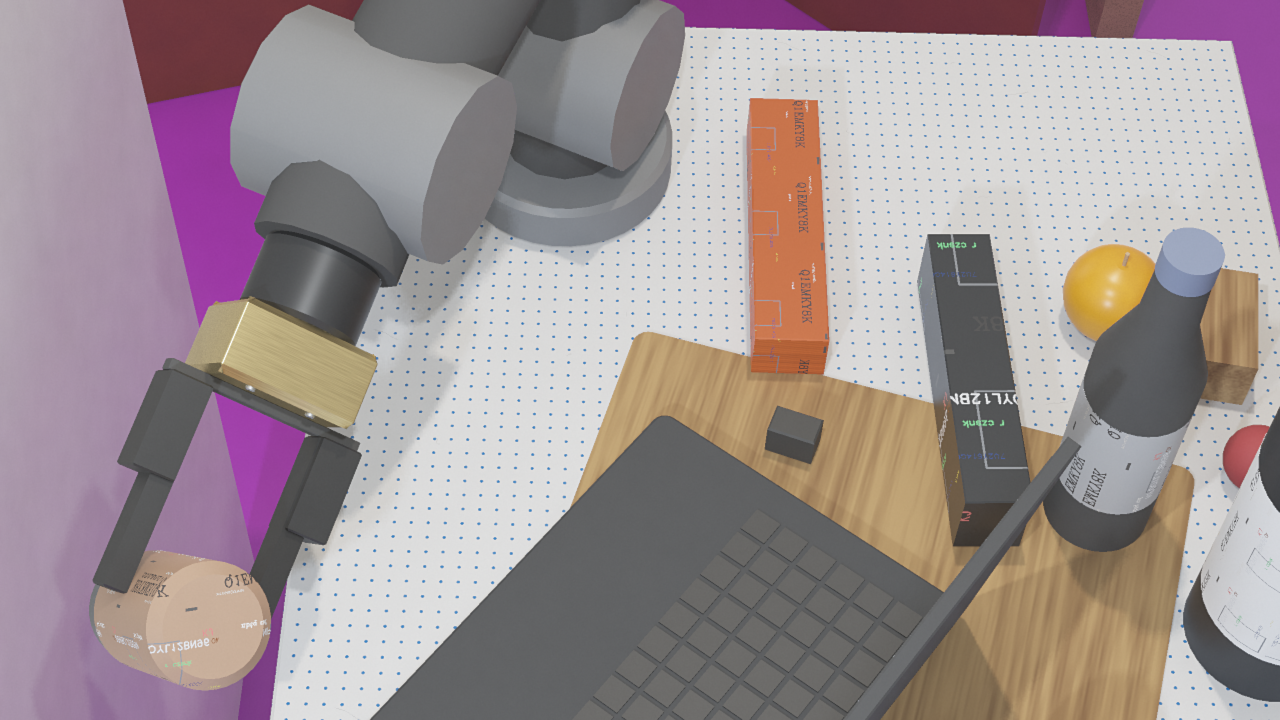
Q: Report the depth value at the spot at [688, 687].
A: 109.5 cm.
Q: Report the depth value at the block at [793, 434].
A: 118.1 cm.
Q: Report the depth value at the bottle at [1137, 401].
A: 105.4 cm.
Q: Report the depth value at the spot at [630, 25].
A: 119.5 cm.
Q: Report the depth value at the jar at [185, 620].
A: 96.7 cm.
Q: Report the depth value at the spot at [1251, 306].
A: 123.0 cm.
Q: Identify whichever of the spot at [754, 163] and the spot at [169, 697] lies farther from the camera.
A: The spot at [169, 697].
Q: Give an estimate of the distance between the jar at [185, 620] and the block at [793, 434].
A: 37.8 cm.
